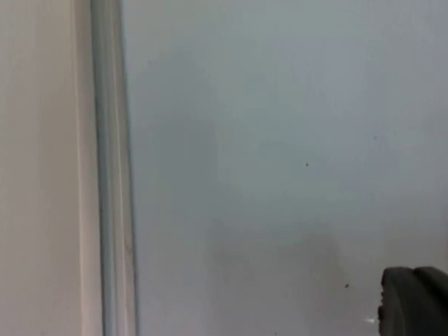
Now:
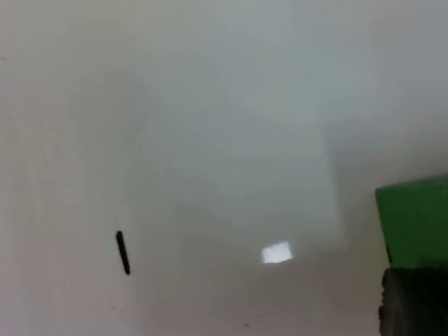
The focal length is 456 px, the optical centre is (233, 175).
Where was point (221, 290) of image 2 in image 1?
out of view
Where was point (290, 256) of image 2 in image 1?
out of view
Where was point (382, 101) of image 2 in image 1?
out of view
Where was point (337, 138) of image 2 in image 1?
out of view
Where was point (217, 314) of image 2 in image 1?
out of view
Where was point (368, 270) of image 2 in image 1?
out of view
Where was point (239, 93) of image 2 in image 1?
out of view
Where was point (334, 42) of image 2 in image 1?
out of view
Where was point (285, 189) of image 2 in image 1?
out of view
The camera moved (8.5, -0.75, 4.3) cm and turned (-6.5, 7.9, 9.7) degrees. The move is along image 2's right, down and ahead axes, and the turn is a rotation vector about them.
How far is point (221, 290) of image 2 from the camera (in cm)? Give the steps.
Match in image 1: out of view, so can't triangulate
Depth by eye ≈ 13.6 cm
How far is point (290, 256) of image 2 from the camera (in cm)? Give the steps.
Match in image 1: out of view, so can't triangulate
Depth by eye ≈ 14.1 cm
